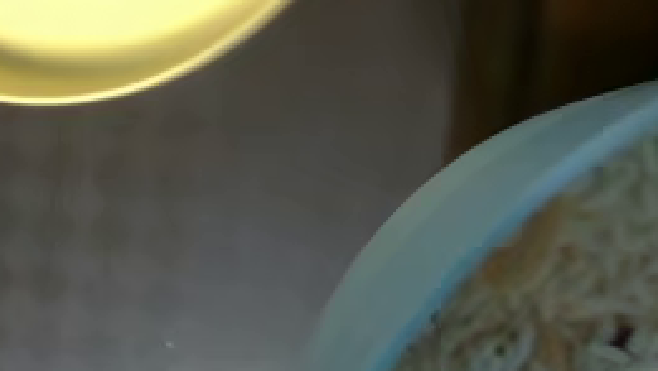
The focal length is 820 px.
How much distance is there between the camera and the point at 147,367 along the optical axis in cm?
23.3

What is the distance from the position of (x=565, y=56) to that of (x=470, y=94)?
0.026 meters

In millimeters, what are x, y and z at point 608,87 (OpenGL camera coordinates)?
(71, 25, -214)

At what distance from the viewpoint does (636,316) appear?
0.106 m

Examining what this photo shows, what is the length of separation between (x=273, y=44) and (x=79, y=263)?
85 mm

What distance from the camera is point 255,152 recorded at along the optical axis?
8.92 inches

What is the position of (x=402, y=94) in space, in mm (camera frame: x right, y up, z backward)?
(19, 24, -221)

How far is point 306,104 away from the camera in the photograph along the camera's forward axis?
0.736 feet

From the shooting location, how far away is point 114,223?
9.15 inches

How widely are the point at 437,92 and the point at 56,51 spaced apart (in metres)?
0.106

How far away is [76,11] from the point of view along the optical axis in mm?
226

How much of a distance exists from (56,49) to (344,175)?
0.088 metres

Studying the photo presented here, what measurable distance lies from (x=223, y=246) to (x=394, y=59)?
6.9cm

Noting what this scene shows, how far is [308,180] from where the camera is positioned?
0.738 ft

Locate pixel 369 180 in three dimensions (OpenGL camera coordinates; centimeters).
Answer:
(1.0, 0.1, -22.3)

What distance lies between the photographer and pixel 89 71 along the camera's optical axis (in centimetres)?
22.2

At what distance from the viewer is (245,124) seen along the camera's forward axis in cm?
22.7
